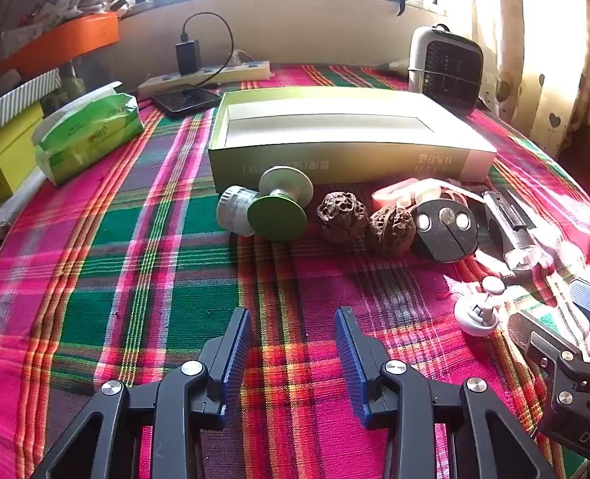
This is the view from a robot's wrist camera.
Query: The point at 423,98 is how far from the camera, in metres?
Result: 0.285
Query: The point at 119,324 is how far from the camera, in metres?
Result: 0.122
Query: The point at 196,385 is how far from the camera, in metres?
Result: 0.069
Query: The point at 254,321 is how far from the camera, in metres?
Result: 0.127
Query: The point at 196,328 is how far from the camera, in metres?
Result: 0.124
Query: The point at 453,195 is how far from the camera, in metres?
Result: 0.168
